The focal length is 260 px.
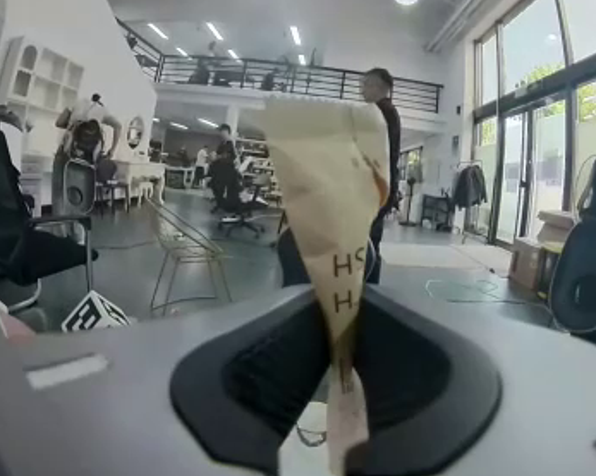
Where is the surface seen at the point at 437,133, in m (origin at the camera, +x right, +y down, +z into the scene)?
(3.384, -2.421, 5.290)

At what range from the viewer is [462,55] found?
12.773ft

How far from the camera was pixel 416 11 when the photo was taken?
4151 mm

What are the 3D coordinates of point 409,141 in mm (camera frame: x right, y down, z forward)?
(2899, -2410, 5930)

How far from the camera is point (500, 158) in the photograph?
3467 millimetres

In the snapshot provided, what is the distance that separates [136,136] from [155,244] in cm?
241.3

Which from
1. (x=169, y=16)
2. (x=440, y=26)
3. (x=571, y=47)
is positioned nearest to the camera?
(x=571, y=47)

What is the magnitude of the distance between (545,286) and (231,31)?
7848 mm

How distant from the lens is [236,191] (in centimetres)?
349.2

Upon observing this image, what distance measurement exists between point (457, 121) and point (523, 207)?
2.51m

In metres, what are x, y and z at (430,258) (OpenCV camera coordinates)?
(1.741, 0.351, 3.256)

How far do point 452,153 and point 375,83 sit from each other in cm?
439.4

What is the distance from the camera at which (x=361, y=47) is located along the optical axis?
4936mm

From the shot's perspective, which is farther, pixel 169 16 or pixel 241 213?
pixel 169 16

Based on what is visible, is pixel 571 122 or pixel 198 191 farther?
pixel 198 191

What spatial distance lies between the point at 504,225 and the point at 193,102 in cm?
718.2

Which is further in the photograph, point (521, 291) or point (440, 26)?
point (440, 26)

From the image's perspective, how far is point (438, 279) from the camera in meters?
2.58

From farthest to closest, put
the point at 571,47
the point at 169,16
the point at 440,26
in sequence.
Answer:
the point at 169,16
the point at 440,26
the point at 571,47

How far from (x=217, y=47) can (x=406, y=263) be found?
670.1 centimetres

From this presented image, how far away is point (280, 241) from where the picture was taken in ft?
4.08

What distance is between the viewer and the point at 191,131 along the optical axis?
6.00m

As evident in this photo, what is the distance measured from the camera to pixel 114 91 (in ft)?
10.20
